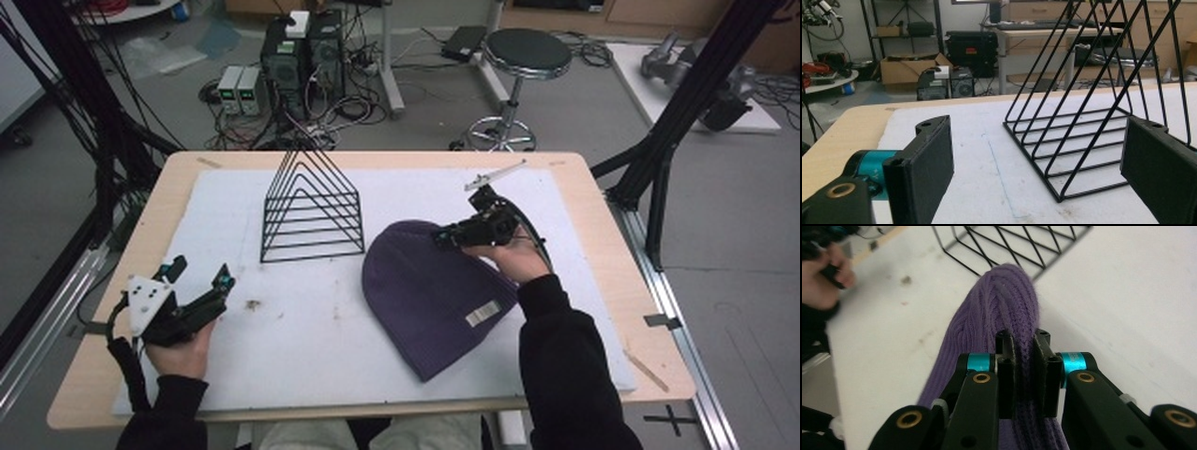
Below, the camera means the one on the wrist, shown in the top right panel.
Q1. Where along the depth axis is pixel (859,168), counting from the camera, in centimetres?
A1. About 7.7 cm.

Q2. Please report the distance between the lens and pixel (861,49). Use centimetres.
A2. About 302.7 cm.

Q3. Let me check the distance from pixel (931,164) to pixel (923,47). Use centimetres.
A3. About 326.9 cm.

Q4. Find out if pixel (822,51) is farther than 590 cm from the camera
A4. No.

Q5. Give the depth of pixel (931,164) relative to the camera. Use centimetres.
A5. About 8.2 cm.

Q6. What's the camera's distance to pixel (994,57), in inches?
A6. About 112.2 in.

